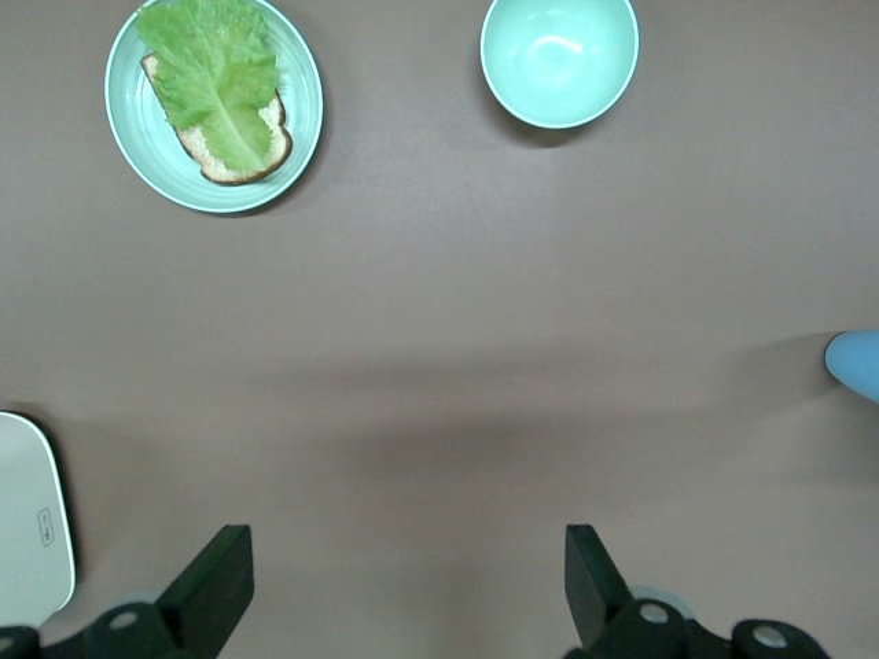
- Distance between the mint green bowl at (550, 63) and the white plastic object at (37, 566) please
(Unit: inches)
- 27.9 in
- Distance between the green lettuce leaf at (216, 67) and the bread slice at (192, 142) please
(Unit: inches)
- 2.7 in
